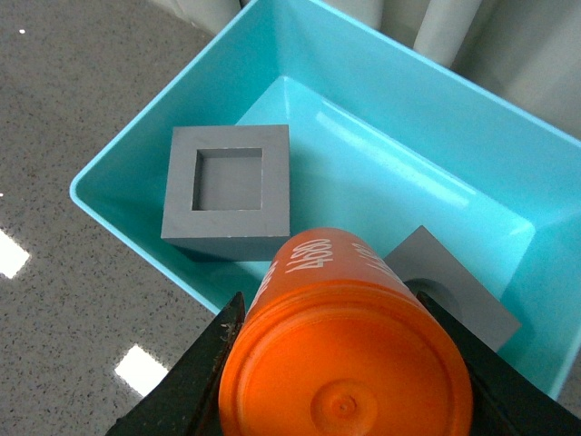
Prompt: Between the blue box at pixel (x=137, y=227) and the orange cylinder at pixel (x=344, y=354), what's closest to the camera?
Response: The orange cylinder

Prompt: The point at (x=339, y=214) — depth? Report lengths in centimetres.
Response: 33.5 centimetres

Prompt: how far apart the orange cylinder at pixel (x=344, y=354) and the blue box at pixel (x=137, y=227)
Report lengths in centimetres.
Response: 24.1 centimetres

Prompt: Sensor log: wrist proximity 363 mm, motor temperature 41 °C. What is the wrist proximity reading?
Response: 363 mm

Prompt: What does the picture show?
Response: A gripper holds an orange cylindrical object over a light blue bin containing two grey blocks, on a speckled surface.

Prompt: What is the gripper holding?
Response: It is holding an orange cylindrical object with white printing on it.

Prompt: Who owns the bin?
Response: I can't tell from the photo who owns it.

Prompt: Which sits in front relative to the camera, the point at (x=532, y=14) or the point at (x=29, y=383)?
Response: The point at (x=532, y=14)

